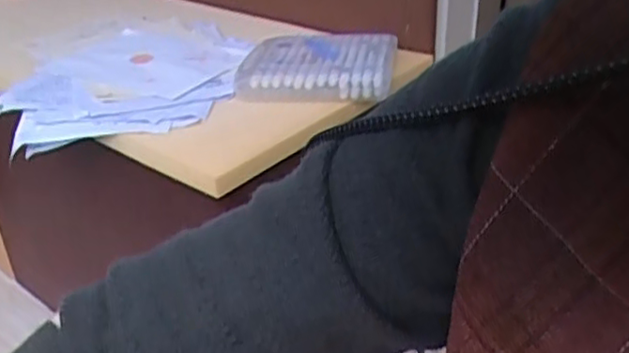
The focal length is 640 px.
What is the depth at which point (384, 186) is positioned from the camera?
241 mm

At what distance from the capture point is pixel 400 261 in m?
0.245

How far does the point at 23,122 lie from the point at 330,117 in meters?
0.364

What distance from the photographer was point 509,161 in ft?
0.697

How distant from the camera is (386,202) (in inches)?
9.46

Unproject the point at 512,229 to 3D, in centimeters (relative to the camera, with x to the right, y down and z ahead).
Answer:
(6.6, 1.8, 21.5)

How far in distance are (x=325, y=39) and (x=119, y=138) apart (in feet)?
1.029

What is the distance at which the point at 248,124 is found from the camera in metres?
0.701

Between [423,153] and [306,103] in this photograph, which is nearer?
[423,153]

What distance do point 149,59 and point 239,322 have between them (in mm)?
682

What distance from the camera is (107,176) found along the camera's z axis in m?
0.768

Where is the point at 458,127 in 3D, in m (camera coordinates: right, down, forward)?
(0.049, -0.017, 0.220)

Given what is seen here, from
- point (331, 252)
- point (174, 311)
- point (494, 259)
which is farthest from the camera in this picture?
point (174, 311)

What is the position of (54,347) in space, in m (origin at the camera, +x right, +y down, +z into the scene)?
(-0.114, 0.075, 0.282)

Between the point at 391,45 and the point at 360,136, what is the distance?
0.639 m

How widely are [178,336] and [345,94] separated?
52.9cm

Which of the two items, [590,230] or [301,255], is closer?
[590,230]

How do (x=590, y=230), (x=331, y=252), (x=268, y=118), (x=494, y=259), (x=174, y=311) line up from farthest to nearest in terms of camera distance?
(x=268, y=118), (x=174, y=311), (x=331, y=252), (x=494, y=259), (x=590, y=230)

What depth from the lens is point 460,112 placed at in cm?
21.8

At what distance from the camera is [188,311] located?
0.269 m

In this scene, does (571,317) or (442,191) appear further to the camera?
(442,191)

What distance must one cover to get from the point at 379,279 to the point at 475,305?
3.7 cm

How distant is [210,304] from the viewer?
26.3cm
